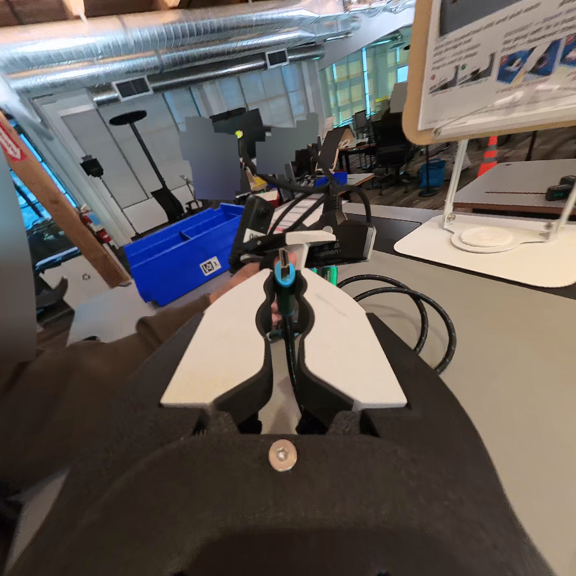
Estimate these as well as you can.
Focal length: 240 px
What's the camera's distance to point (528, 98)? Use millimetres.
about 299 mm

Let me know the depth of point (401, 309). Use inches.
about 12.5 in

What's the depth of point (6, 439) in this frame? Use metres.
about 0.234 m

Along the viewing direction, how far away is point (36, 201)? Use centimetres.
about 440.2 cm

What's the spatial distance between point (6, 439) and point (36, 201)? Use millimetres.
about 6232 mm

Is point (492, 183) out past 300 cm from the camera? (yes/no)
no

